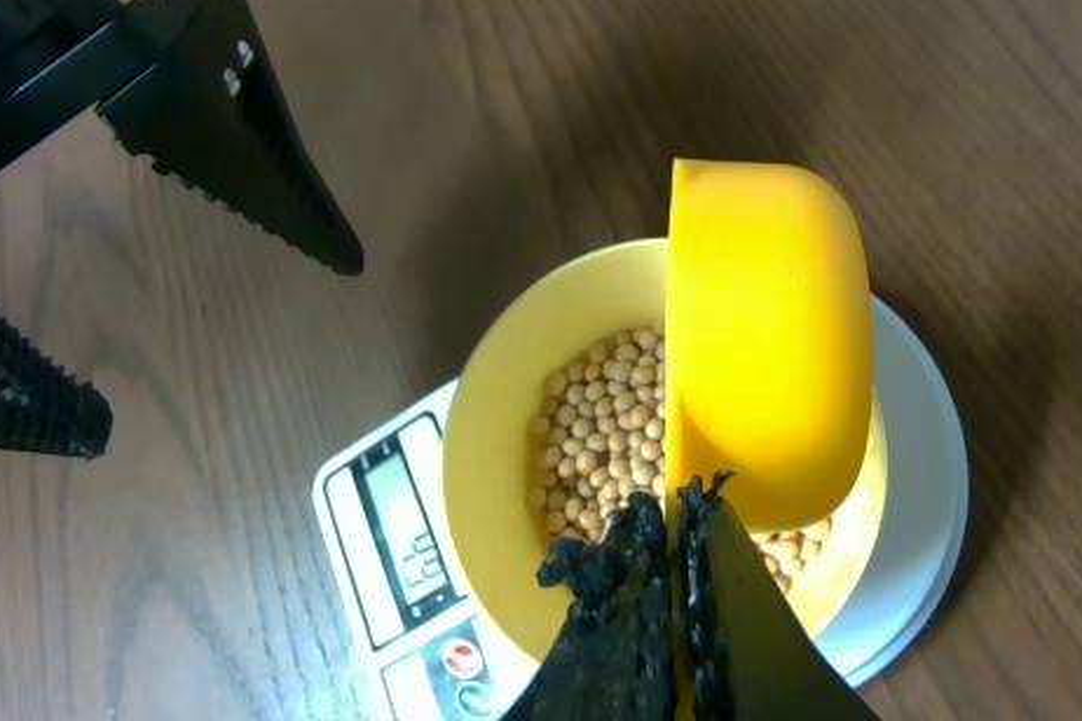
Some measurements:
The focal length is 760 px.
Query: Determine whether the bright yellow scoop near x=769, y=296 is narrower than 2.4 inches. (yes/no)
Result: Yes
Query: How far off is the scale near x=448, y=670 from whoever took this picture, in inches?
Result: ~10.0 inches
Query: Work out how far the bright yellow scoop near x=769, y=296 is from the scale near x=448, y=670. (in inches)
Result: ~8.1 inches
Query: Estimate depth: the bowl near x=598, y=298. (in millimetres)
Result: ~228 millimetres
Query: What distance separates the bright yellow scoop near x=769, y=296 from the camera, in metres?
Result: ~0.115 metres
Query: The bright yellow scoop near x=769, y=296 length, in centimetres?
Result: ~6.0 centimetres
